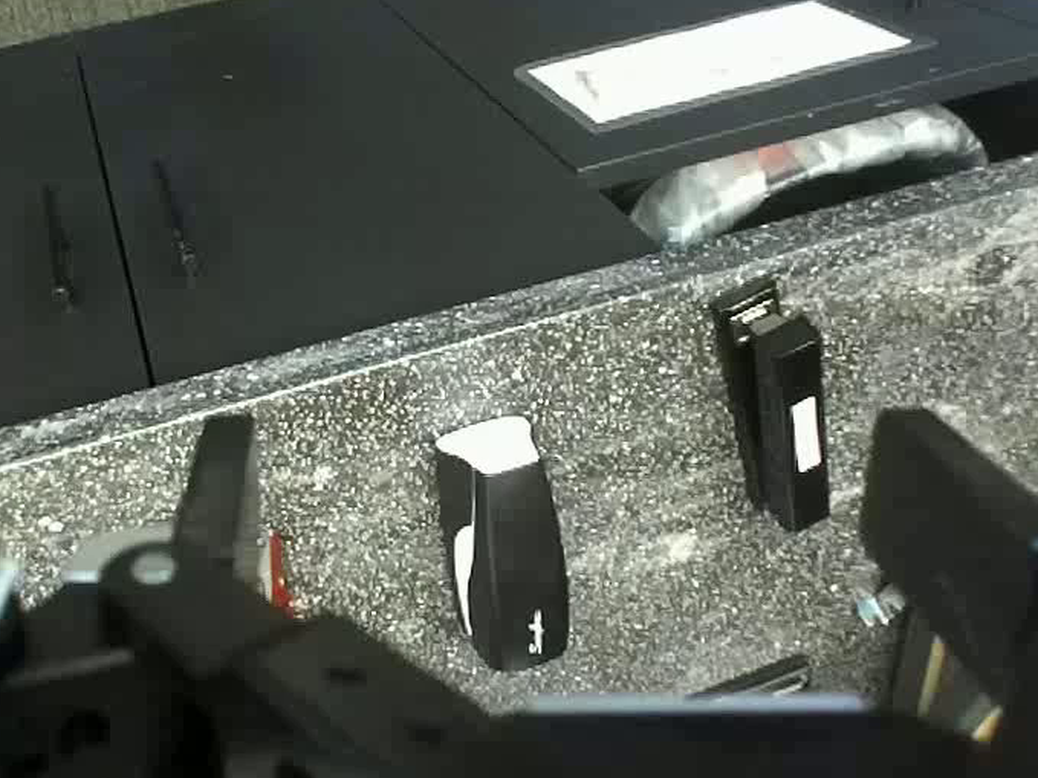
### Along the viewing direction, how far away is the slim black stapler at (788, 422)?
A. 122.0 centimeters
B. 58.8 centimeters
B. 58.8 centimeters

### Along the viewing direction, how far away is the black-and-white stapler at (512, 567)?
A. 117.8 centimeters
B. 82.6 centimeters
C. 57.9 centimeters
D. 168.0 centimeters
C. 57.9 centimeters

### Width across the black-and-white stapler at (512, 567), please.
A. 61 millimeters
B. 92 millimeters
A. 61 millimeters

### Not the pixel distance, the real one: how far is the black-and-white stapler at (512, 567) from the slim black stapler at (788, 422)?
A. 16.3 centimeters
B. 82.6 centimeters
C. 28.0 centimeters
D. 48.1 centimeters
A. 16.3 centimeters

